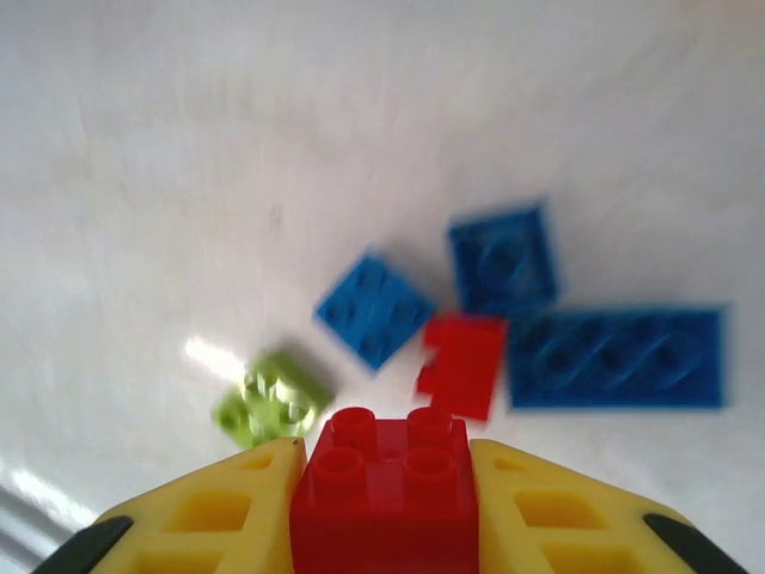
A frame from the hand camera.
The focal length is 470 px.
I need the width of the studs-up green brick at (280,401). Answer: roughly 3.7 cm
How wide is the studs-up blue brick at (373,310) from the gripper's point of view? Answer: That'd be about 3.1 cm.
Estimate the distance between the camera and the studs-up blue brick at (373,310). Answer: The depth is 16.3 cm.
